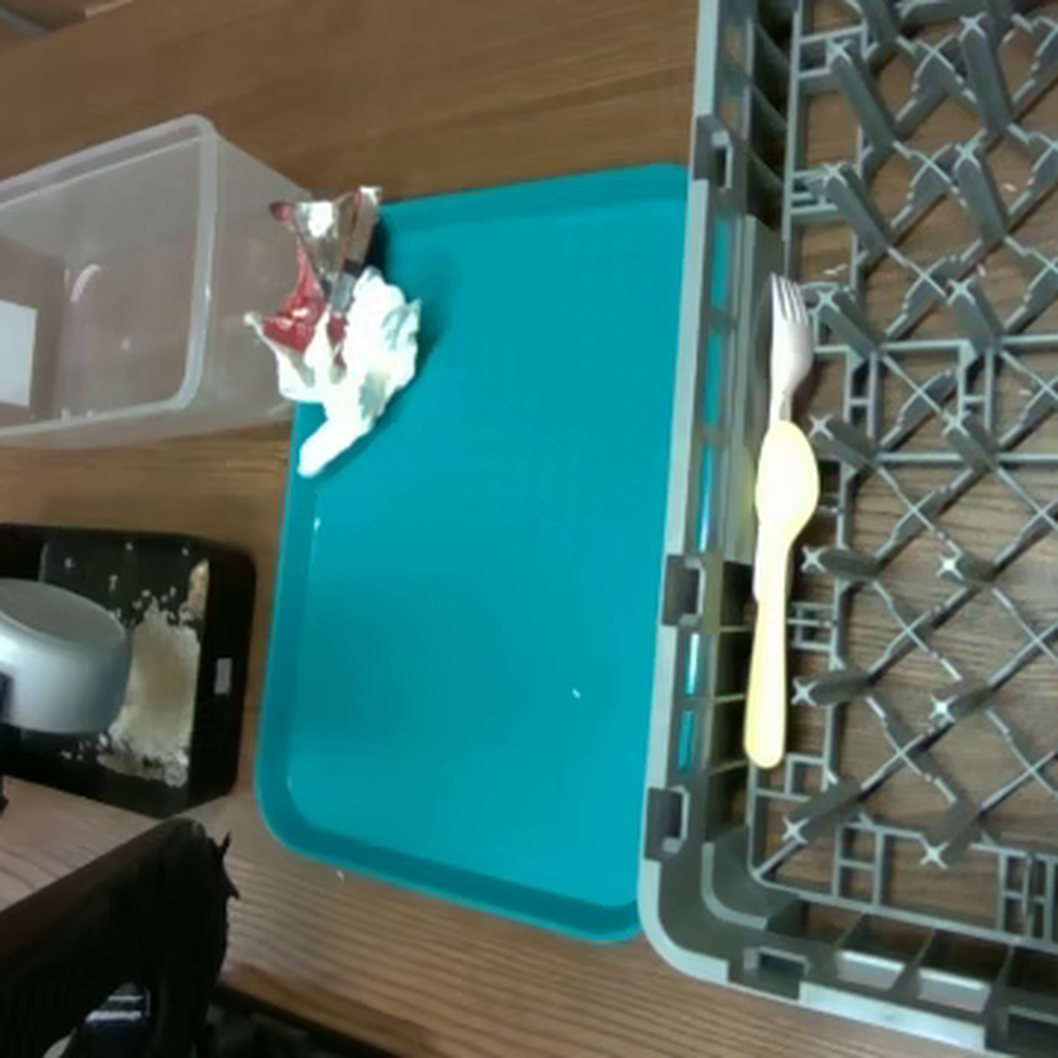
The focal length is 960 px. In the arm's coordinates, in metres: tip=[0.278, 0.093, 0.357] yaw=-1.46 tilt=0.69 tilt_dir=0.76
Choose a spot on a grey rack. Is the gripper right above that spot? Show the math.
Grey rack: at (1012, 483)
Where the gripper would land: (1011, 685)
Gap right in the image ≈ 0.004 m
Gap up in the image ≈ 0.087 m
Image right, in the arm's axes = (cos(yaw), sin(yaw)) = (cos(-1.46), sin(-1.46)) = (0.111, -0.994)
Image up, in the arm's axes = (-sin(yaw), cos(yaw)) = (0.994, 0.111)
Move = gap right × image right + gap up × image up = 0.004 × (0.111, -0.994) + 0.087 × (0.994, 0.111) = (0.087, 0.006) m
Target = tip + move = (0.278, 0.093) + (0.087, 0.006) = (0.365, 0.099) m
Distance to move = √(0.087² + 0.006²) = 0.087 m
Lined up (within 0.02 m)? 0.087 ≥ 0.02, so no
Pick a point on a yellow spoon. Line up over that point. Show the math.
Yellow spoon: at (789, 471)
Where the gripper would land: (1011, 685)
Gap right in the image ≈ -0.086 m
Gap up in the image ≈ 0.093 m
Image right, in the arm's axes = (cos(yaw), sin(yaw)) = (cos(-1.46), sin(-1.46)) = (0.111, -0.994)
Image up, in the arm's axes = (-sin(yaw), cos(yaw)) = (0.994, 0.111)
Move = gap right × image right + gap up × image up = -0.086 × (0.111, -0.994) + 0.093 × (0.994, 0.111) = (0.083, 0.096) m
Target = tip + move = (0.278, 0.093) + (0.083, 0.096) = (0.361, 0.189) m
Distance to move = √(0.083² + 0.096²) = 0.127 m
Lined up before the move (within 0.02 m)? 0.127 ≥ 0.02, so no
